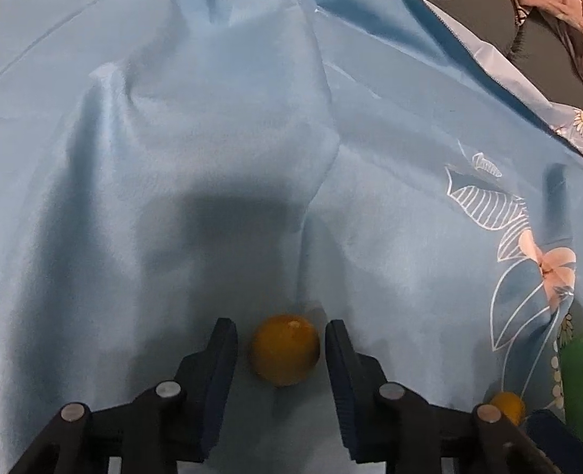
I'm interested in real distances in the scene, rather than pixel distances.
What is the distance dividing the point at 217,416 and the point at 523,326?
19.7 cm

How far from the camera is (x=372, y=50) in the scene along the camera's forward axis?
30.8 centimetres

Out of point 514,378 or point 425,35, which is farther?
point 425,35

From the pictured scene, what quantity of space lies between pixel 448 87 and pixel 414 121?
0.536 feet

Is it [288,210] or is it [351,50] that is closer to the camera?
[288,210]

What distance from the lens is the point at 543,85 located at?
0.371m

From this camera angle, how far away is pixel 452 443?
0.063m

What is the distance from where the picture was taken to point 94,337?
9.8cm

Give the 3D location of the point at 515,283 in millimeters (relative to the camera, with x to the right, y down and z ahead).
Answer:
(152, 30, 182)

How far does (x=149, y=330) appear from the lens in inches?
4.31

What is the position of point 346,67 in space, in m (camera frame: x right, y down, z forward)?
(0.047, -0.144, 0.248)

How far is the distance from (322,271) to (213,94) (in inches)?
3.95

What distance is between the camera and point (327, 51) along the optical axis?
25.2cm

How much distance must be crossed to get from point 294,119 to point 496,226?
0.505 feet

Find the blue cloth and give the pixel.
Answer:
(178,139)

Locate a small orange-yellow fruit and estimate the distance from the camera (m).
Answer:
(286, 348), 0.108 m

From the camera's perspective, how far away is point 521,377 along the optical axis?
0.510ft

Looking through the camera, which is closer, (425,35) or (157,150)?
(157,150)

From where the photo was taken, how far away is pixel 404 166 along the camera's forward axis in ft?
0.550
